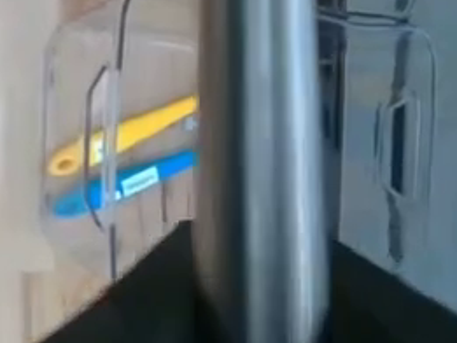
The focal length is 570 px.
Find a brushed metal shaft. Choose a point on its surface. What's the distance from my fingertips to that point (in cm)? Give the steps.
Where the fingertips would meet: pixel (248, 245), depth ≈ 10.9 cm
Brushed metal shaft: pixel (256, 56), depth ≈ 7.6 cm
Forward = object depth - fingertip depth = 7.6 - 10.9 = -3.3 cm
Right of the fingertips ≈ -0.2 cm
Down from the fingertips ≈ -3.1 cm
Straight-line distance = √(forward² + right² + down²) = √((-3.3)² + (-0.2)² + (-3.1)²) = 4.5 cm
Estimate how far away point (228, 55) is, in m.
0.078
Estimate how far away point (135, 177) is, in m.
0.362
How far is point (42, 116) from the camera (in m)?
0.339
